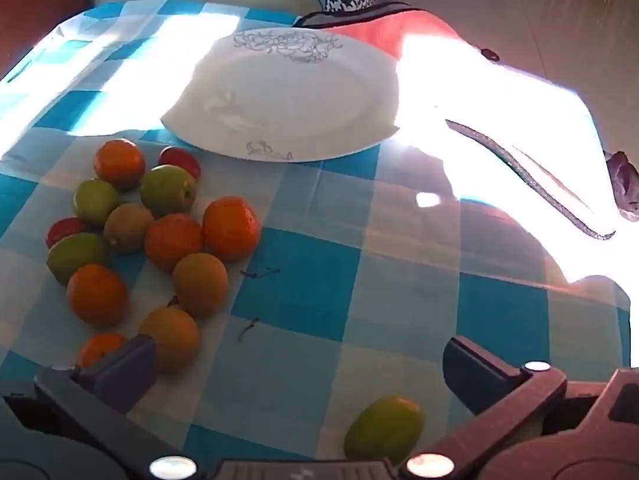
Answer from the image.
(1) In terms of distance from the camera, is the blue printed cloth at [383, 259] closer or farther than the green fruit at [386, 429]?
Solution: farther
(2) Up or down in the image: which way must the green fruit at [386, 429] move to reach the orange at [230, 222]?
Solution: up
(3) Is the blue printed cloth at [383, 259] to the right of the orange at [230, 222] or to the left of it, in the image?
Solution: right
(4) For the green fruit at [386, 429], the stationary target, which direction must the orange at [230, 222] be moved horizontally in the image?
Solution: right
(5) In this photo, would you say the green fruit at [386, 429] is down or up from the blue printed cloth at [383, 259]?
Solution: down
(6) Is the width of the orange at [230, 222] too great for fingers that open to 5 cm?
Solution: nope
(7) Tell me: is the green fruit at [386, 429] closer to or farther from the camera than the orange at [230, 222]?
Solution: closer
